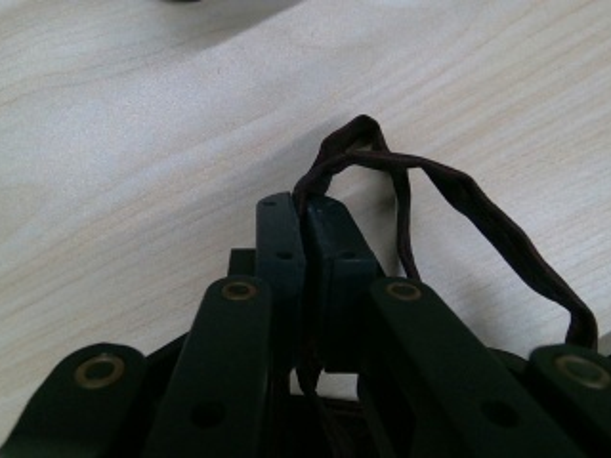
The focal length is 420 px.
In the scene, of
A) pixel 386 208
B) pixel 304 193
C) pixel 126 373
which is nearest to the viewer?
pixel 126 373

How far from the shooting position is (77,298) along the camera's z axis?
115 mm

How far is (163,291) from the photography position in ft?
0.385

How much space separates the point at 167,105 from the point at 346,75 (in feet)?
0.175

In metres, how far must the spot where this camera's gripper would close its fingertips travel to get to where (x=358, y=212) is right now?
0.020

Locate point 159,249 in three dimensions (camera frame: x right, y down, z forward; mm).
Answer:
(-43, 6, 117)

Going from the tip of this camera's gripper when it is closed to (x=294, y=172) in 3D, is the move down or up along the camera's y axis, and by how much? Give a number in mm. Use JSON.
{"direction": "up", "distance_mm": 24}

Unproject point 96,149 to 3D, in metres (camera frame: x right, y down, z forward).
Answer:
(-0.061, -0.023, 0.116)

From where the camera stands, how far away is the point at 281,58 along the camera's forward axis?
0.121 m

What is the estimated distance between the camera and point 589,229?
0.130m

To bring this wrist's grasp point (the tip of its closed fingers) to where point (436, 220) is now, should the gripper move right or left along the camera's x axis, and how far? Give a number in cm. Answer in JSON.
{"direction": "right", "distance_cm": 3.8}

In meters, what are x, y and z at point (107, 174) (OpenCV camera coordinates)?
(-0.058, -0.016, 0.116)

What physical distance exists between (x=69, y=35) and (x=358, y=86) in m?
0.086

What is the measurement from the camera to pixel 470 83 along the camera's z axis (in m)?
0.126

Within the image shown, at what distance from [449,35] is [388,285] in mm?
86

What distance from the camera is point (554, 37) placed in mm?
129

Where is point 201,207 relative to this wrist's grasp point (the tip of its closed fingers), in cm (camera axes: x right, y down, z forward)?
(-3.0, -1.4, 0.5)

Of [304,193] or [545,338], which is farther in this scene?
[545,338]

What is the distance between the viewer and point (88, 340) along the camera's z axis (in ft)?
0.377

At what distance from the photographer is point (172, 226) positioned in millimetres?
118

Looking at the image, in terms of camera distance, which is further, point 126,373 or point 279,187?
point 279,187

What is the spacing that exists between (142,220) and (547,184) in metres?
0.119

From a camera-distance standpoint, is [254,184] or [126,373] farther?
[254,184]

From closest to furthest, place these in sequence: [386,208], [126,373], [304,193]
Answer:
[126,373], [304,193], [386,208]

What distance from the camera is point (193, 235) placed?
0.388 ft

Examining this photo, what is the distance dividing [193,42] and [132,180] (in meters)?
0.044

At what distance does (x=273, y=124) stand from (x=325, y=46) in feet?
0.091
